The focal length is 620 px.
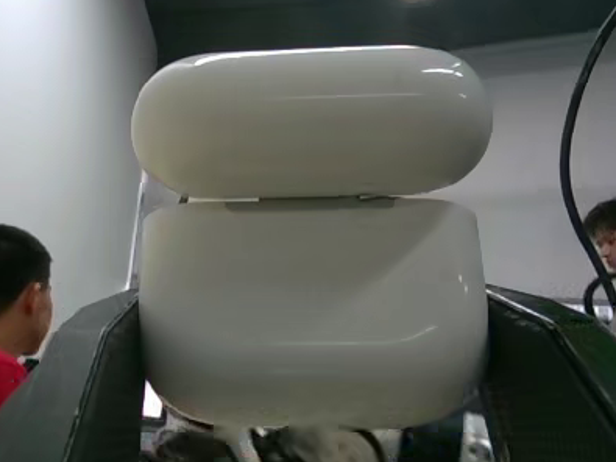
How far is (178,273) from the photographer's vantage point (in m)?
0.09

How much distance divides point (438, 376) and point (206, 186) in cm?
4.3

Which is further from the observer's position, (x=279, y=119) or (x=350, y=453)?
(x=350, y=453)

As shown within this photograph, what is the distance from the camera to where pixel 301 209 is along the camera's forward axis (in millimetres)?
94

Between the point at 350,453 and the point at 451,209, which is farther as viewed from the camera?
the point at 350,453

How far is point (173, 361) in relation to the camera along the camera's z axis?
0.09 meters

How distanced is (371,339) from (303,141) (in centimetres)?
2.9

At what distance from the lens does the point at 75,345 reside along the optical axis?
0.242 ft

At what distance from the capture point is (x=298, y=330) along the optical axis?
88 mm

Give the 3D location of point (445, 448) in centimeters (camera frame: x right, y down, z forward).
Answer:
(8.2, 13.1, 37.4)

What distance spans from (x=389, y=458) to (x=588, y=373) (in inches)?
12.16

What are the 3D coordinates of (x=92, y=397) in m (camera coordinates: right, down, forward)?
(-0.024, 0.018, 0.065)

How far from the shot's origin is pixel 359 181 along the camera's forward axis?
3.59 inches

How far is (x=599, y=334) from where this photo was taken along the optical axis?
7.7 cm

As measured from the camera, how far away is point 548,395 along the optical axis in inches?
3.01

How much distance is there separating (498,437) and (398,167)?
4.2 cm

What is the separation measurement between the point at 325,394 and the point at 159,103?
4.7 cm

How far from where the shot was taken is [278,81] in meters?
0.09

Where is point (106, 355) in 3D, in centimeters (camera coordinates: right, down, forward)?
(-2.5, 1.5, 7.4)

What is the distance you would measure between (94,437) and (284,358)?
0.101 ft
